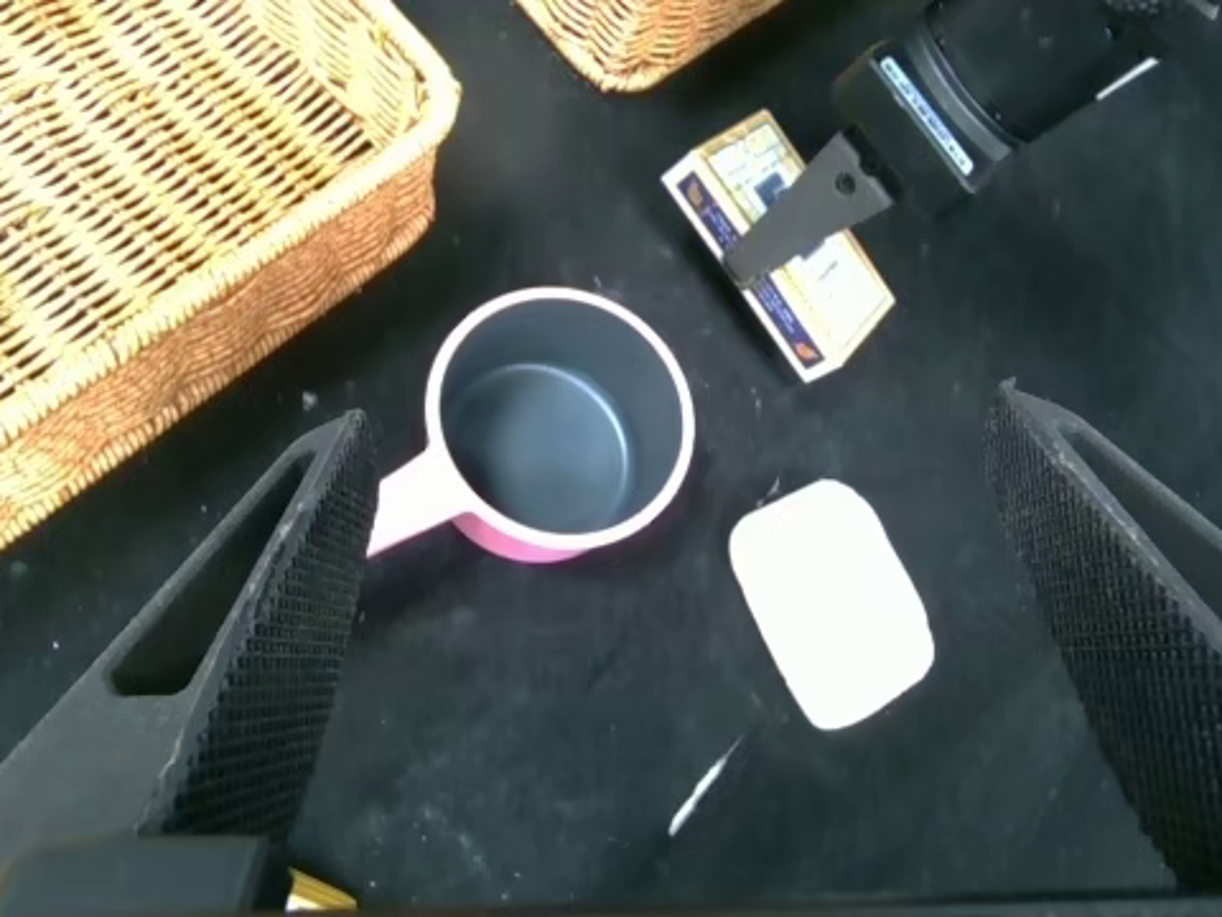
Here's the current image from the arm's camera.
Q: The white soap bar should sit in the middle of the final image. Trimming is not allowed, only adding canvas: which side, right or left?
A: right
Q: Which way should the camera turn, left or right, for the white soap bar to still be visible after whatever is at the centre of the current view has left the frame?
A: right
